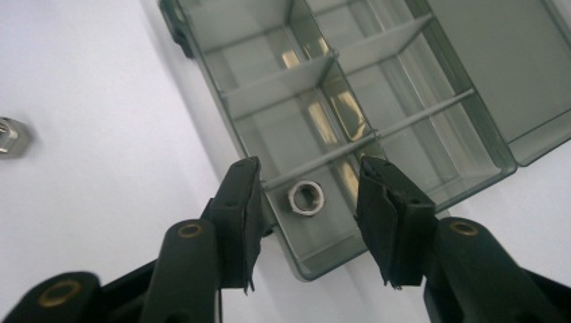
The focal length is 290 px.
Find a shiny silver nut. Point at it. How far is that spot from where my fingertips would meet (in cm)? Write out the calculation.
Where the fingertips would meet: at (308, 178), depth ~ 11.2 cm
Shiny silver nut: at (306, 197), depth ~ 17.5 cm
Forward = object depth - fingertip depth = 17.5 - 11.2 = 6.3 cm
Right of the fingertips ~ 0.4 cm
Down from the fingertips ~ 1.5 cm
Straight-line distance = sqrt(forward**2 + right**2 + down**2) = sqrt(6.3**2 + 0.4**2 + 1.5**2) = 6.5 cm
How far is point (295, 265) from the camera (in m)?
0.13
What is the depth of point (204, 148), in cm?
17.9
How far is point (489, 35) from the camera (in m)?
0.21
